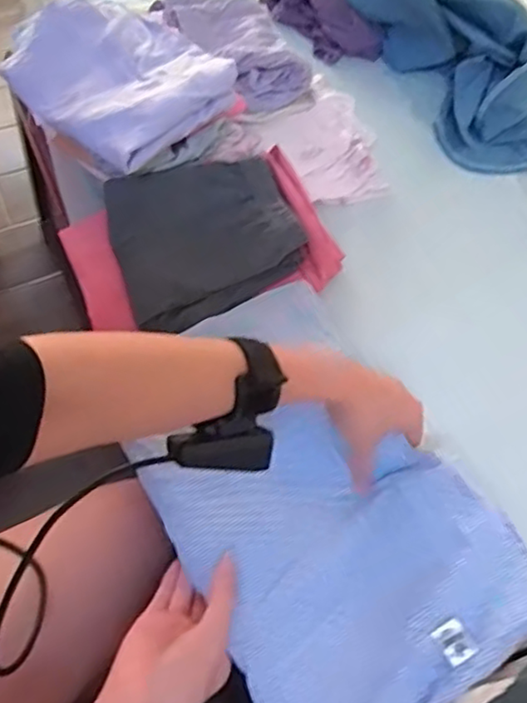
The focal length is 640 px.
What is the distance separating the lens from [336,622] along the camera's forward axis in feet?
1.671

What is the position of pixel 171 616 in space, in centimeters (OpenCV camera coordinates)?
(-7.0, 19.0, 50.8)

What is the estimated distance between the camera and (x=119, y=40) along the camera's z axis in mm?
620

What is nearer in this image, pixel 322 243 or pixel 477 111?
pixel 322 243

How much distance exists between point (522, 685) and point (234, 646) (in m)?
0.188

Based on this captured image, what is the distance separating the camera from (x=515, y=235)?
2.351ft

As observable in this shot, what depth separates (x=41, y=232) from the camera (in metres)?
1.217

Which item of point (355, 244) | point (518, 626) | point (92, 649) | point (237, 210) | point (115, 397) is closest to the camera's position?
point (115, 397)

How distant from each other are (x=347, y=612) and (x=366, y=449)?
0.377ft

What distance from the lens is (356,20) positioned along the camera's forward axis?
30.66 inches

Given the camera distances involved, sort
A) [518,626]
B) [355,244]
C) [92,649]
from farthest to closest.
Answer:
[355,244] → [92,649] → [518,626]

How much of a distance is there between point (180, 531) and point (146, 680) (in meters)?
0.113

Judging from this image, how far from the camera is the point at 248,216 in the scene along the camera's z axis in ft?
2.022

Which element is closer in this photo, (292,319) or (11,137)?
(292,319)

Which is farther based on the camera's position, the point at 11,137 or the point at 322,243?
the point at 11,137

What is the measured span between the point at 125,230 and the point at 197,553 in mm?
287

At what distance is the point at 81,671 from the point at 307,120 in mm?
578

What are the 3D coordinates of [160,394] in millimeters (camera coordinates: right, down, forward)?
(-62, 23, 383)

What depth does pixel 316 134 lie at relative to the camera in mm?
711

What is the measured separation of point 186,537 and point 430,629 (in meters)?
0.181

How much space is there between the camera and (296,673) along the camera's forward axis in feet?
1.629

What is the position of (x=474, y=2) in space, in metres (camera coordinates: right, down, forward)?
(0.237, -0.392, 0.689)

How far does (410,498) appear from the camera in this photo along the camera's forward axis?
53.7cm
